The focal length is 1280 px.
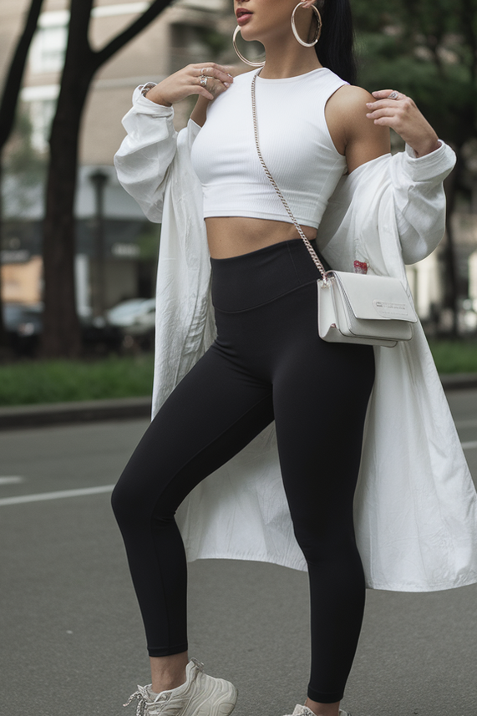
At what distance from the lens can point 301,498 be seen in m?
2.94

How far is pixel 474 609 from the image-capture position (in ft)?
16.1

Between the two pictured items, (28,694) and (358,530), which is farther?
(28,694)

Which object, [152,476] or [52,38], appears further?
[52,38]

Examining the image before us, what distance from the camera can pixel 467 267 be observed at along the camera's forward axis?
60.5 m

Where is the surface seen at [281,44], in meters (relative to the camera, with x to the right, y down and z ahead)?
(0.10, -0.75, 3.03)

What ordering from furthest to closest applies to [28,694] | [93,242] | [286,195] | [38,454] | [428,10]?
[93,242], [428,10], [38,454], [28,694], [286,195]

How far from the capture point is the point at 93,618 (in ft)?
16.1

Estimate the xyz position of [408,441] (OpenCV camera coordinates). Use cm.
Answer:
(40, 20, 300)

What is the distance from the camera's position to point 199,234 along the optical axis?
321 centimetres

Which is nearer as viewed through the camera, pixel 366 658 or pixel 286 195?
pixel 286 195

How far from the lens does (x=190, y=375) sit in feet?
10.0

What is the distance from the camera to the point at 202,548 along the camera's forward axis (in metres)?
3.25

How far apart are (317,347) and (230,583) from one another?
2.83 m

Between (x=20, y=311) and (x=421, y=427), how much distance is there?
2689 centimetres

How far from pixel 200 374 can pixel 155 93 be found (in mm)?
684

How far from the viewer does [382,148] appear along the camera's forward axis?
295 centimetres

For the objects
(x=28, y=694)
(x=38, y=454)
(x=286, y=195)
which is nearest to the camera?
(x=286, y=195)

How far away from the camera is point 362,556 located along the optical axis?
310 centimetres

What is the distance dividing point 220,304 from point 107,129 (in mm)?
43287

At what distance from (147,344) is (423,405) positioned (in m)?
23.8

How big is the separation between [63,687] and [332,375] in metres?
1.65

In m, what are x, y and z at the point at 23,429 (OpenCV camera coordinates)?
(-2.25, 0.75, 13.44)
